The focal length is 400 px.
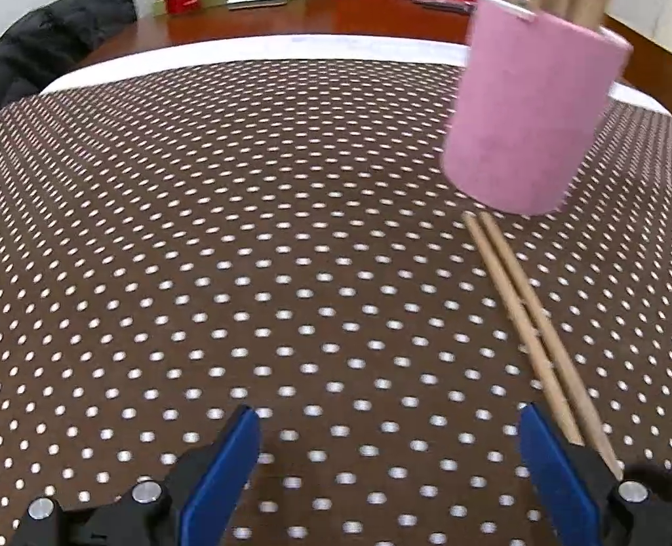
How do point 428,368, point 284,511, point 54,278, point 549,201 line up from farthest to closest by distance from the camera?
point 549,201, point 54,278, point 428,368, point 284,511

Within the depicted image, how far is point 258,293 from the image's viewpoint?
0.539ft

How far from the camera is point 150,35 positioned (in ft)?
1.527

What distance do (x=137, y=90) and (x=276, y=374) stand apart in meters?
0.315

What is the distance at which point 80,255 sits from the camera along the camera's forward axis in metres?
0.176

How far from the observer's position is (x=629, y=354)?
0.478 feet

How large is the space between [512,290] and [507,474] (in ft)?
0.262

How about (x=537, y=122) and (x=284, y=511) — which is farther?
(x=537, y=122)

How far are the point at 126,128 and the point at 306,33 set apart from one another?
271 mm

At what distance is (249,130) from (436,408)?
0.681 feet

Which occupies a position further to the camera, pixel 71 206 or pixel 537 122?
pixel 71 206

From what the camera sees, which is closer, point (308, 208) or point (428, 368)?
point (428, 368)

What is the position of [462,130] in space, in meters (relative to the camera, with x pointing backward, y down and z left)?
(-0.201, -0.078, -0.066)

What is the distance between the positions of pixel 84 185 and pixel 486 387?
250mm

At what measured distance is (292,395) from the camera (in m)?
0.137

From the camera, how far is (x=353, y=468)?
4.70 inches

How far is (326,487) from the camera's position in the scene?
0.377 ft

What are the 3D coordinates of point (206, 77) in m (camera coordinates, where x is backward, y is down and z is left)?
(-0.322, -0.176, 0.121)

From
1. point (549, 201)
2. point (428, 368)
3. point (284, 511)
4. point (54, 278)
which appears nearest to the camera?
point (284, 511)

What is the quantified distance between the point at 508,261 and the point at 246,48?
0.352 m

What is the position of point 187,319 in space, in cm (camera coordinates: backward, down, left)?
(-15.5, 1.8, 6.1)

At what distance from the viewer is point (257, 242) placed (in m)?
0.183

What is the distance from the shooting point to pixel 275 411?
0.132m
